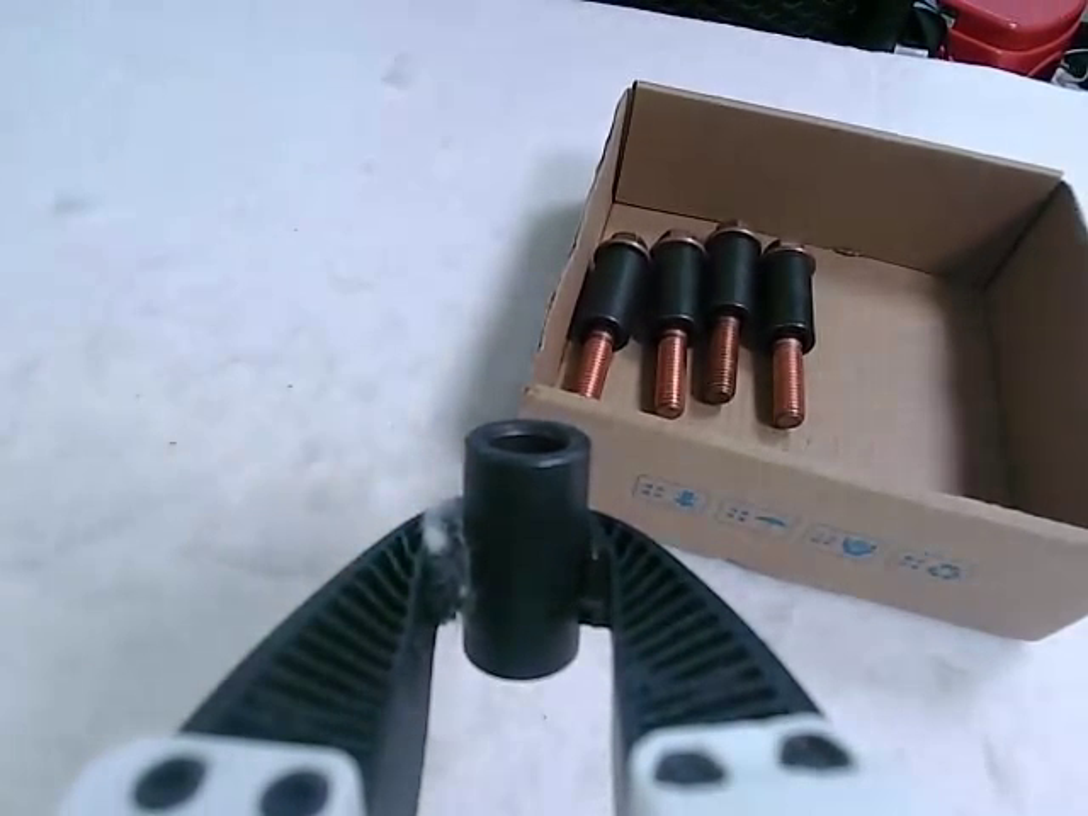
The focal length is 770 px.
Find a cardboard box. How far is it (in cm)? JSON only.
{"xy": [799, 529], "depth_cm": 18.6}
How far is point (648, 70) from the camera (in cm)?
34.0
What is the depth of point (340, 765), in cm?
7.7
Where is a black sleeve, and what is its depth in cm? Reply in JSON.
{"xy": [526, 485], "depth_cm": 11.5}
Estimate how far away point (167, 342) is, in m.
0.24
